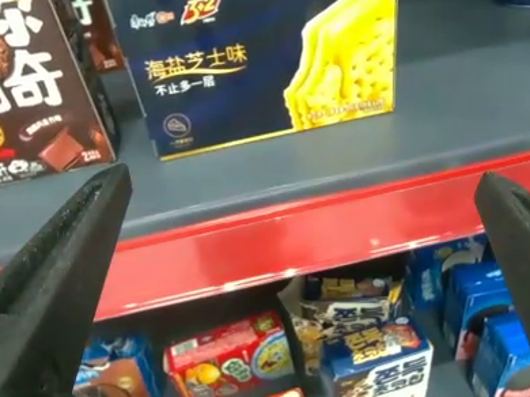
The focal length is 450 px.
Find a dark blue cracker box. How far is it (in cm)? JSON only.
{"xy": [257, 38], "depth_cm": 24.5}
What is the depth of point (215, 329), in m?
0.601
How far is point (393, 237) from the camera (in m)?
0.256
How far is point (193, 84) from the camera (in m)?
0.254
